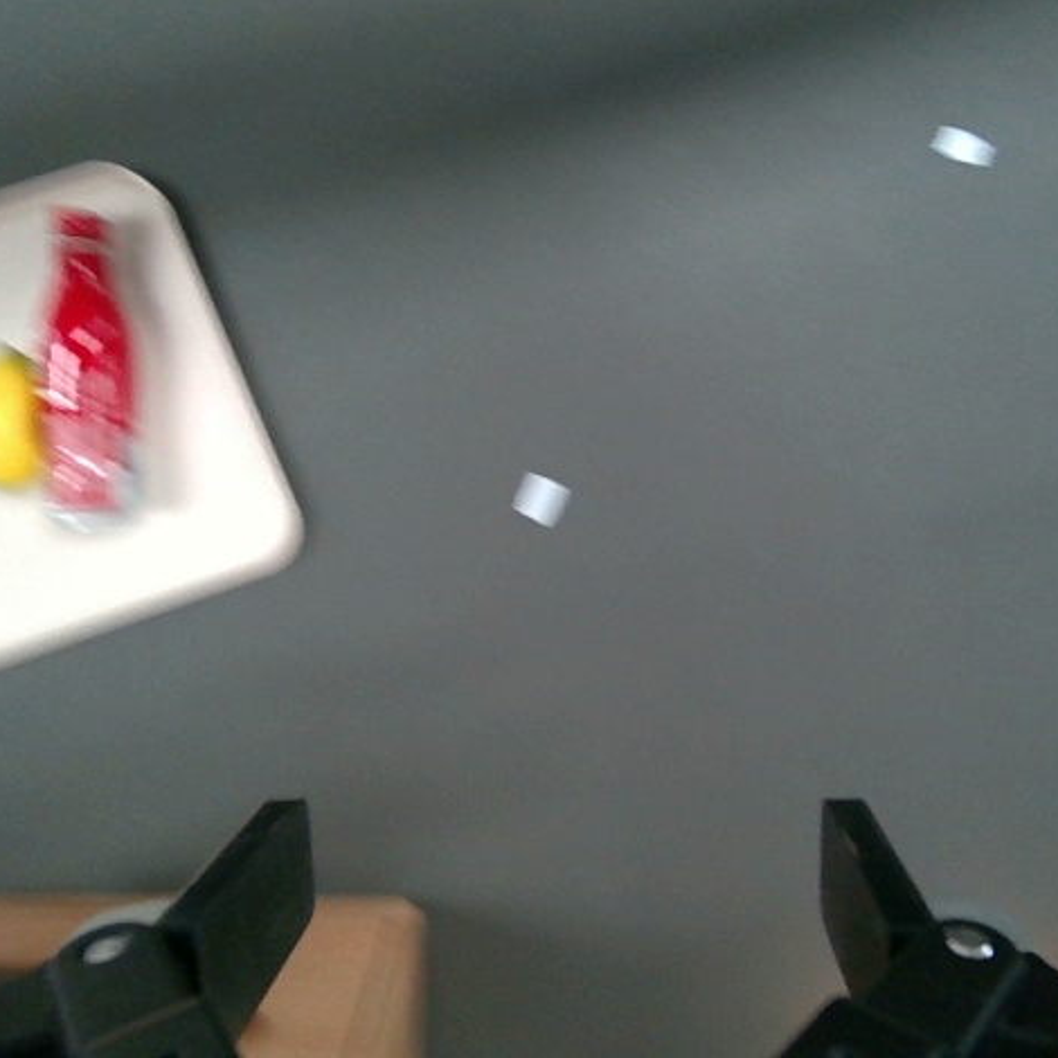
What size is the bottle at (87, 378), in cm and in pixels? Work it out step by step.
True size ≈ 20.0 cm
Opposite edges: (87, 212), (87, 530)
Apparent size = 530 - 212 = 318 px
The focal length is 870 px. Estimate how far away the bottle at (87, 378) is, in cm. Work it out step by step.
Depth = focal length · true size / apparent size = 870 · 20.0 / 318 = 54.7 cm
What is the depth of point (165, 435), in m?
0.563
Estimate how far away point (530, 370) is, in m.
0.583
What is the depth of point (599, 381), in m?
0.588
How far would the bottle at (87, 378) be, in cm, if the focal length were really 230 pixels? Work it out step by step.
Depth = focal length · true size / apparent size = 230 · 20.0 / 318 = 14.5 cm
